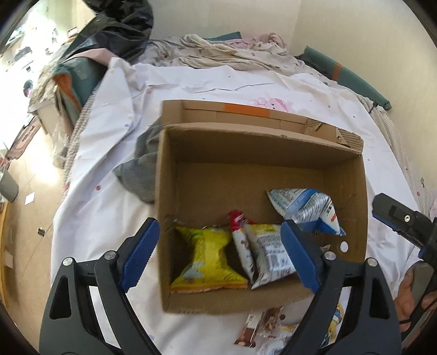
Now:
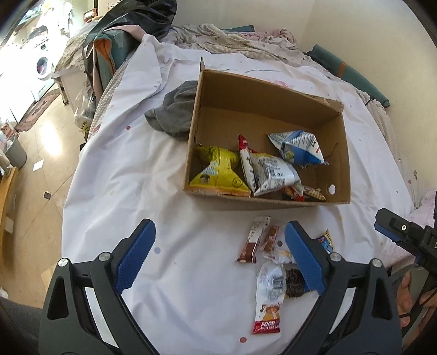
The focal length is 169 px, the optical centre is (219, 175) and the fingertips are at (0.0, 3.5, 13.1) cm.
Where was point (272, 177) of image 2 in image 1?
[274, 268]
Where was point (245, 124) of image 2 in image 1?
[237, 182]
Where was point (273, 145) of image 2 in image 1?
[276, 211]
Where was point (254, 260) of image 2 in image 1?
[253, 344]
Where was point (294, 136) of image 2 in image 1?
[304, 200]
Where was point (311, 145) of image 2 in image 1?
[325, 211]
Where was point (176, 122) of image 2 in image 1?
[149, 186]
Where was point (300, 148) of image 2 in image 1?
[311, 221]
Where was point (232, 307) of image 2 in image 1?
out of view
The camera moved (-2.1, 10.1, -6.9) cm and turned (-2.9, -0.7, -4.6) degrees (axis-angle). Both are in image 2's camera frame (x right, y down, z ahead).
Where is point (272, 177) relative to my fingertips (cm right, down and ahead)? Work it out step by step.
Match in image 1: (274, 268)
Lens distortion: too large to triangulate
Estimated depth: about 23.9 cm
Right of the camera: about 7.8 cm
Down from the camera: about 0.3 cm
Offset = (right, down, depth) - fingertips = (7.8, 0.3, 23.9) - (0.0, 3.5, 13.1) = (7.8, -3.2, 10.8) cm
If I closed now, would that point be between the fingertips? no
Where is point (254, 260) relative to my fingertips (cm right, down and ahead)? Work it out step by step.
Match in image 1: (253, 344)
Lens distortion: too large to triangulate
Estimated depth: about 21.7 cm
Right of the camera: about 5.0 cm
Down from the camera: about 12.3 cm
Offset = (right, down, depth) - fingertips = (5.0, 12.3, 21.7) - (0.0, 3.5, 13.1) = (5.0, 8.8, 8.6) cm
If I closed now, would that point be between the fingertips? no
